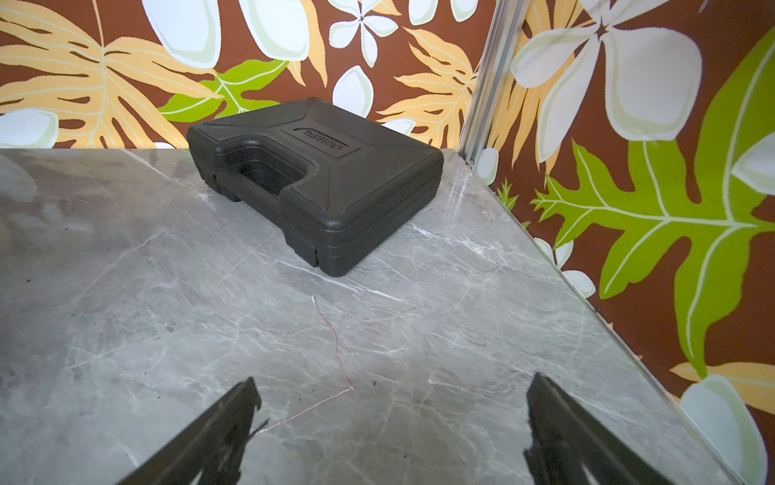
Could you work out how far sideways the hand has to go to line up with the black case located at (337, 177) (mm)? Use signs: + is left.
46
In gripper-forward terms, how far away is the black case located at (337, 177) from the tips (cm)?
18.3
